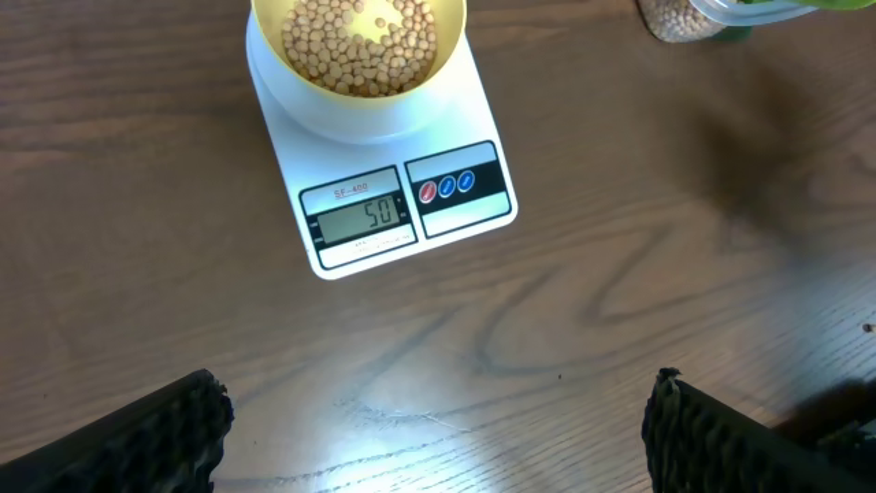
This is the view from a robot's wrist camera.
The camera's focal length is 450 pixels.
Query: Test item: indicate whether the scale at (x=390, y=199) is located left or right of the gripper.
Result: left
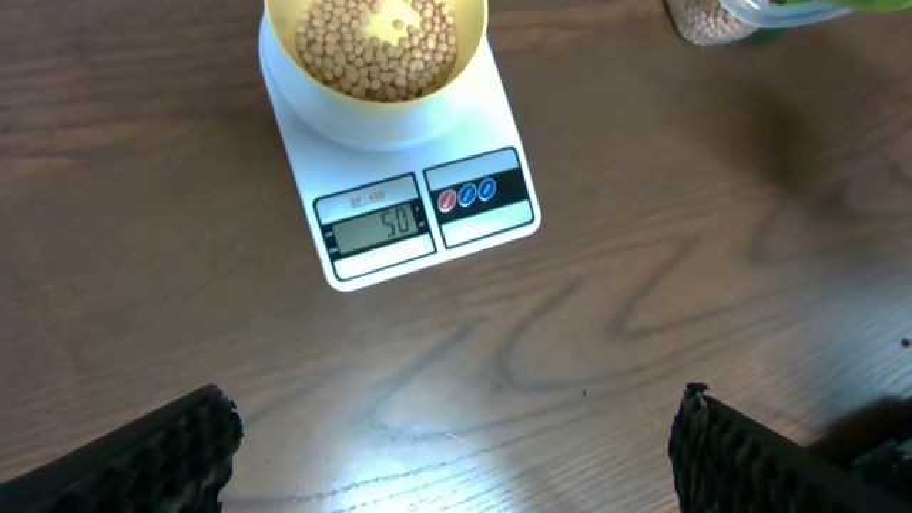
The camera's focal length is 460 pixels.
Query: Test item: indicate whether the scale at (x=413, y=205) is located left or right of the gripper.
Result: left
